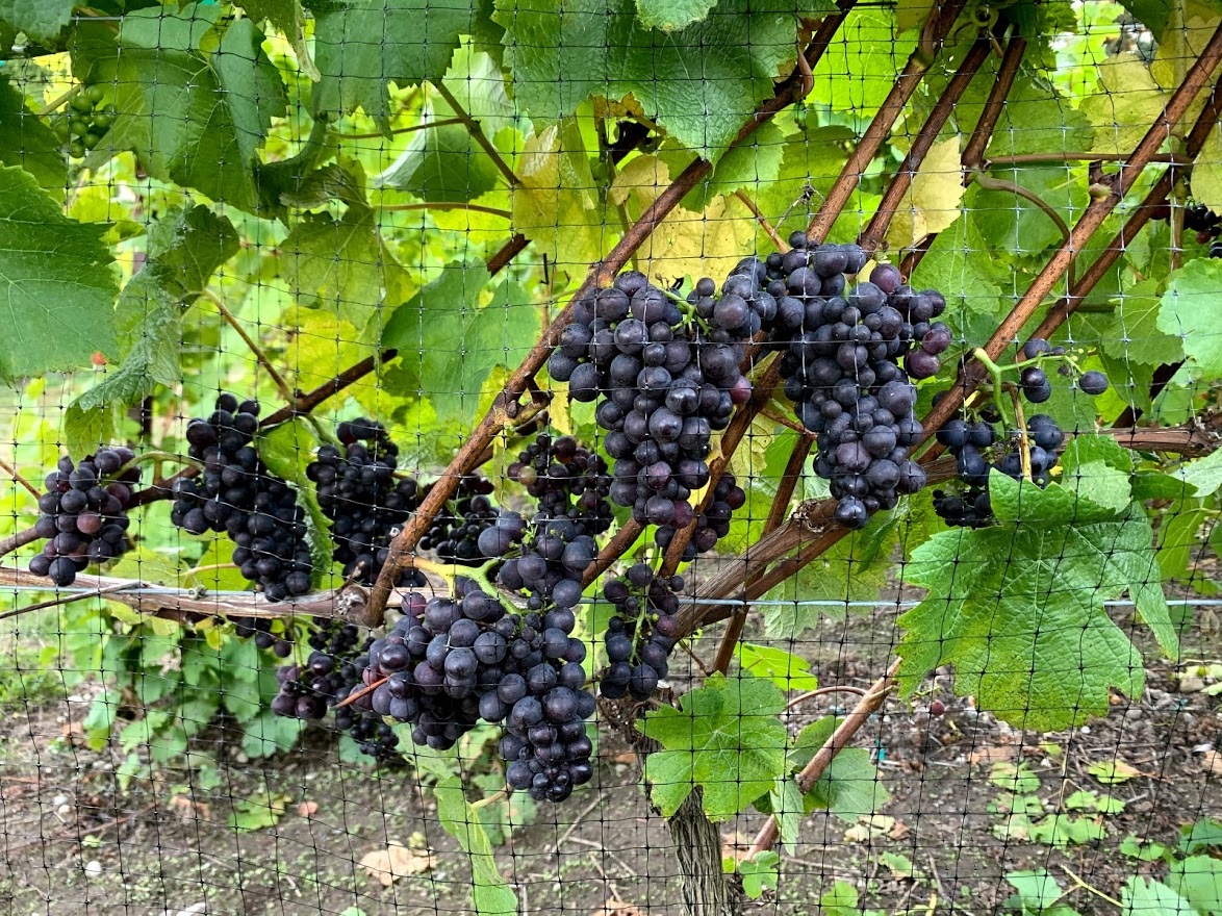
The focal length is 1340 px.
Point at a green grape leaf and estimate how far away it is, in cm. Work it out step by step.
Pixel: (1037, 607)
Endpoints: (901, 643), (1159, 573)
Apparent size = √((1159 − 901)² + (643 − 573)²) = 267 px
Physical size ≈ 12.6 cm
Distance from the camera = focal length × physical size ÷ apparent size = 1340 × 12.6 ÷ 267 = 63.2 cm
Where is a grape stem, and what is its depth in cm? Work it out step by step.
Pixel: (463, 573)
Endpoints: (408, 557), (517, 608)
Apparent size = √((517 − 408)² + (608 − 557)²) = 120 px
Physical size ≈ 5.8 cm
Distance from the camera = focal length × physical size ÷ apparent size = 1340 × 5.8 ÷ 120 = 64.8 cm
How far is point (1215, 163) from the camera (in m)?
0.704
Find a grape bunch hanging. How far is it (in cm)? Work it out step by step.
Pixel: (244, 501)
Endpoints: (204, 421), (289, 593)
Apparent size = √((289 − 204)² + (593 − 421)²) = 192 px
Physical size ≈ 11.2 cm
Distance from the camera = focal length × physical size ÷ apparent size = 1340 × 11.2 ÷ 192 = 78.2 cm
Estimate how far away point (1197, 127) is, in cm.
69.4
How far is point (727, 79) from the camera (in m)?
0.626
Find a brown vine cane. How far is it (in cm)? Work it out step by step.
Pixel: (977, 135)
Endpoints: (910, 275), (1024, 37)
Apparent size = √((1024 − 910)² + (275 − 37)²) = 264 px
Physical size ≈ 13.3 cm
Distance from the camera = focal length × physical size ÷ apparent size = 1340 × 13.3 ÷ 264 = 67.5 cm
